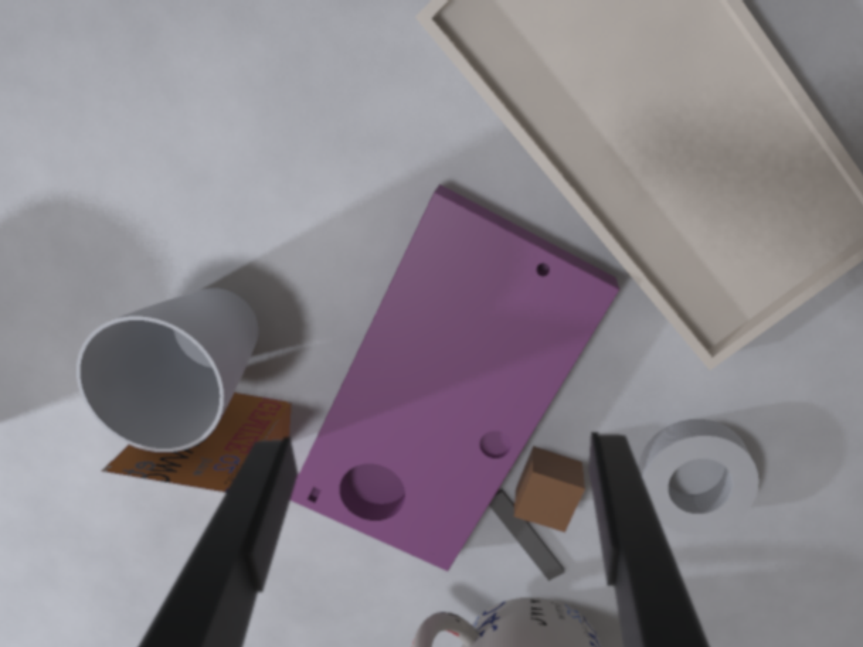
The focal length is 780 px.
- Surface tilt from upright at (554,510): 90 degrees
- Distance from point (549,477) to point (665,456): 6 centimeters
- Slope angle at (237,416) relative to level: 90 degrees
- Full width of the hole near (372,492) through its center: 3 centimeters
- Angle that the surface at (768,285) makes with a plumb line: 90 degrees
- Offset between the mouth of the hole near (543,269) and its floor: 1 centimeter
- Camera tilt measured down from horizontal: 70 degrees
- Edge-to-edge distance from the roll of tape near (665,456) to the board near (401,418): 6 centimeters
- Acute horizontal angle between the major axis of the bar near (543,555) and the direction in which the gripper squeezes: 56 degrees
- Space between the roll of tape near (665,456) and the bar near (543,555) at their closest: 6 centimeters
